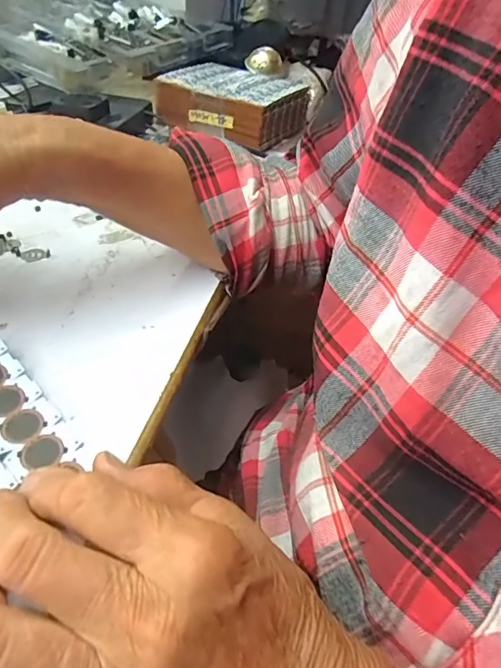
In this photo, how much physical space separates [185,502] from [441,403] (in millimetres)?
116

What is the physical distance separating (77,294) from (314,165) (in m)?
0.181

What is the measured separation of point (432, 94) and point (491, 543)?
0.187m

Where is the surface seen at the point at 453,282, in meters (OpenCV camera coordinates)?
(0.082, -0.021, 0.177)

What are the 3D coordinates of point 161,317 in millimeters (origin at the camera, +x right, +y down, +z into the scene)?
(-56, -11, 285)

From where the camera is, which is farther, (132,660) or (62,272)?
(62,272)

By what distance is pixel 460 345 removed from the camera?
186 mm

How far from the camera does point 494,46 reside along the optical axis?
0.155 m

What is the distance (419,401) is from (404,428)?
0.052 ft

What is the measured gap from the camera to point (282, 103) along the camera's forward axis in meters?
0.484

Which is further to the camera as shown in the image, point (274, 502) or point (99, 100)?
point (99, 100)

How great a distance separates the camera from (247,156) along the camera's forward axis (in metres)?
0.284

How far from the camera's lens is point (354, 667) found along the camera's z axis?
0.169 meters

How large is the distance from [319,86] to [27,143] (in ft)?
2.139

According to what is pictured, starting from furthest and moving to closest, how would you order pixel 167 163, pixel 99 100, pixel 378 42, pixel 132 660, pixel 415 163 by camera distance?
pixel 99 100 > pixel 167 163 > pixel 378 42 > pixel 415 163 > pixel 132 660

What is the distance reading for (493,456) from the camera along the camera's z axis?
7.05 inches

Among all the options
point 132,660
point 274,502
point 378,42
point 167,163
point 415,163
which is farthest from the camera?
point 274,502

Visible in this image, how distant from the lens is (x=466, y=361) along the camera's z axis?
0.609 feet

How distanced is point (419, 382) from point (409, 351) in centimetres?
1.4

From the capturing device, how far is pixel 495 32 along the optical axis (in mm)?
154

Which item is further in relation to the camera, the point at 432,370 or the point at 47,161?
the point at 47,161

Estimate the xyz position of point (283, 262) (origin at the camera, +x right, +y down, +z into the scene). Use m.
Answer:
(0.024, -0.051, 0.311)

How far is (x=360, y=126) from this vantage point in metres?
0.254
